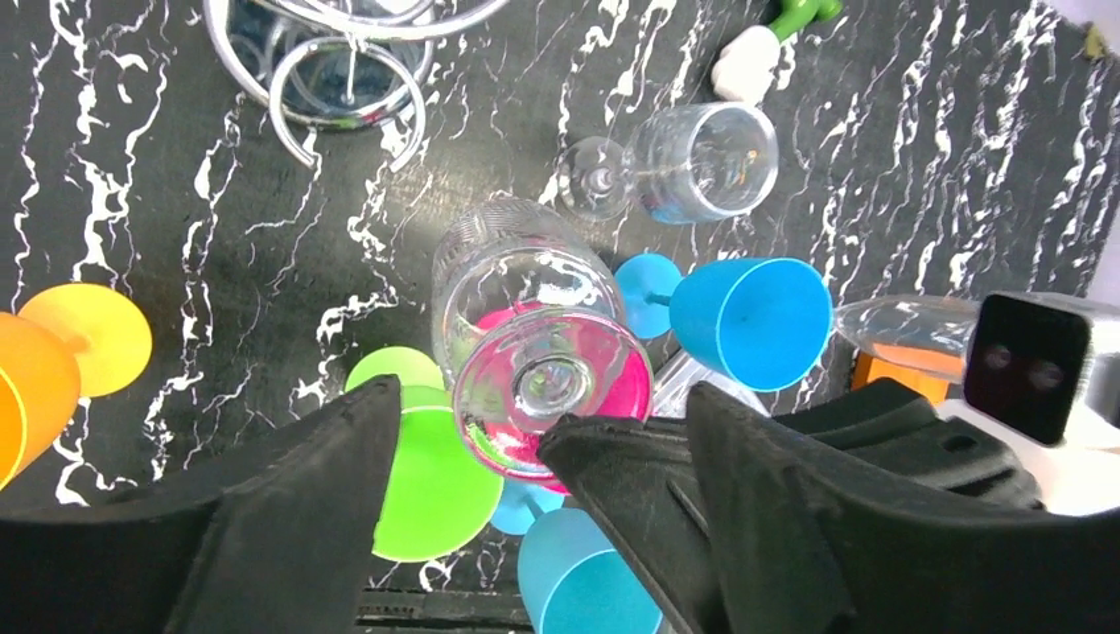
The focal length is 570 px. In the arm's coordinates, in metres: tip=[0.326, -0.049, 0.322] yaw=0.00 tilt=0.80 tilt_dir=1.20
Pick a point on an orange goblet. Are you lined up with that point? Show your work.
Orange goblet: at (71, 316)
Spot straight below the gripper: (521, 376)
Gap right in the picture ≈ -0.209 m
Gap up in the picture ≈ -0.009 m (measured in the arm's xy plane; from this camera angle, the point appears above the landing spot)
Picture right, in the arm's axes = (cos(yaw), sin(yaw)) = (cos(0.00), sin(0.00)) = (1.000, 0.000)
Picture up, in the arm's axes = (-sin(yaw), cos(yaw)) = (0.000, 1.000)
Move = gap right × picture right + gap up × picture up = -0.209 × (1.000, 0.000) + (-0.009) × (0.000, 1.000) = (-0.209, -0.009) m
Goal = tip + move = (0.326, -0.049) + (-0.209, -0.009) = (0.117, -0.058) m
Length of the move = √((-0.209)² + (-0.009)²) = 0.209 m
Lined up (within 0.02 m)? 0.209 ≥ 0.02, so no
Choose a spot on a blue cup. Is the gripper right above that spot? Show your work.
Blue cup: at (752, 303)
Spot straight below the gripper: (521, 376)
Gap right in the picture ≈ 0.228 m
Gap up in the picture ≈ -0.004 m
Picture right, in the arm's axes = (cos(yaw), sin(yaw)) = (cos(0.00), sin(0.00)) = (1.000, 0.000)
Picture up, in the arm's axes = (-sin(yaw), cos(yaw)) = (0.000, 1.000)
Move = gap right × picture right + gap up × picture up = 0.228 × (1.000, 0.000) + (-0.004) × (0.000, 1.000) = (0.228, -0.004) m
Goal = tip + move = (0.326, -0.049) + (0.228, -0.004) = (0.554, -0.053) m
Length of the move = √(0.228² + (-0.004)²) = 0.228 m
Lined up (within 0.02 m)? 0.228 ≥ 0.02, so no
